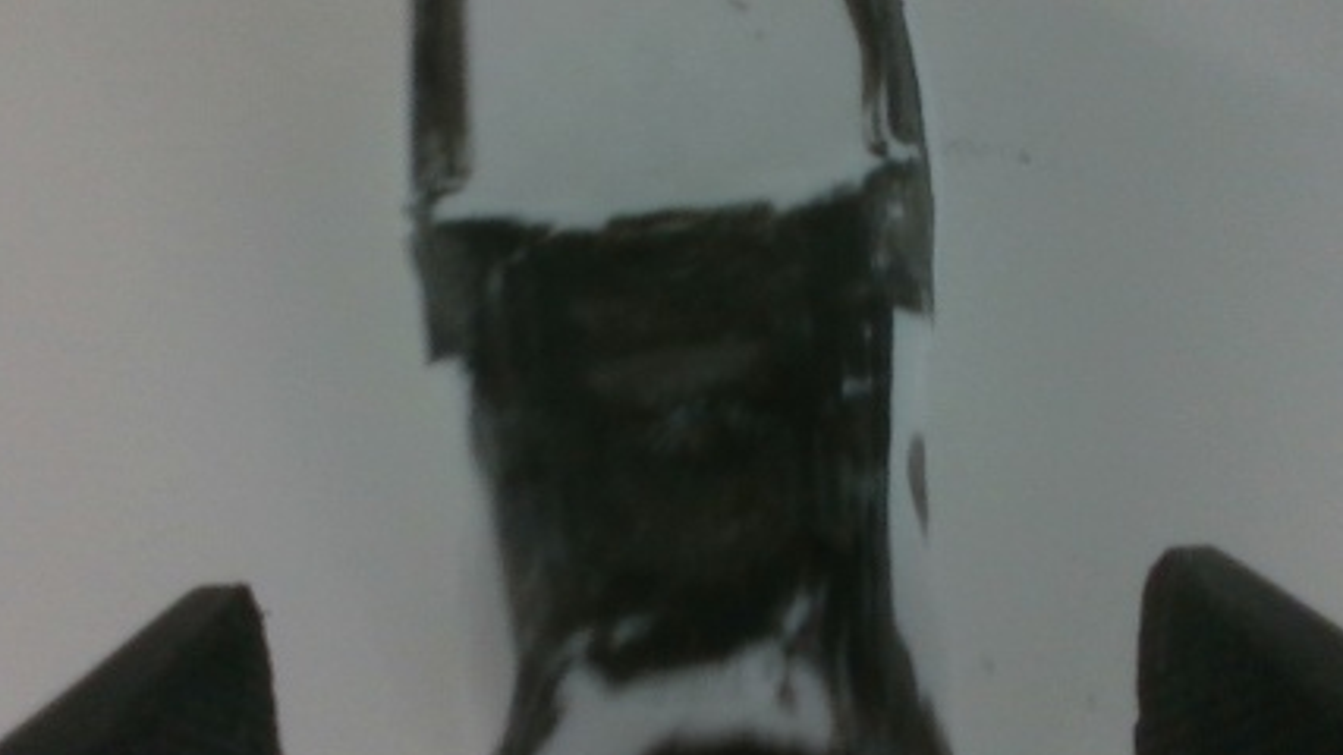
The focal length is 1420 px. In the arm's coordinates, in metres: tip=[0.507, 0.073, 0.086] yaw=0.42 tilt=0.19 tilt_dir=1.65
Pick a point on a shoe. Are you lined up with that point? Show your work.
Shoe: pixel (671, 344)
Going straight down, the gripper lands at: (707, 641)
Gap right in the picture ≈ -0.002 m
Gap up in the picture ≈ 0.026 m
Picture right, in the arm's axes = (cos(yaw), sin(yaw)) = (cos(0.42), sin(0.42)) = (0.913, 0.408)
Picture up, in the arm's axes = (-sin(yaw), cos(yaw)) = (-0.408, 0.913)
Move = gap right × picture right + gap up × picture up = -0.002 × (0.913, 0.408) + 0.026 × (-0.408, 0.913) = (-0.012, 0.023) m
Goal = tip + move = (0.507, 0.073) + (-0.012, 0.023) = (0.495, 0.096) m
Length of the move = √((-0.012)² + 0.023²) = 0.026 m
Lined up (within 0.02 m)? 0.026 ≥ 0.02, so no
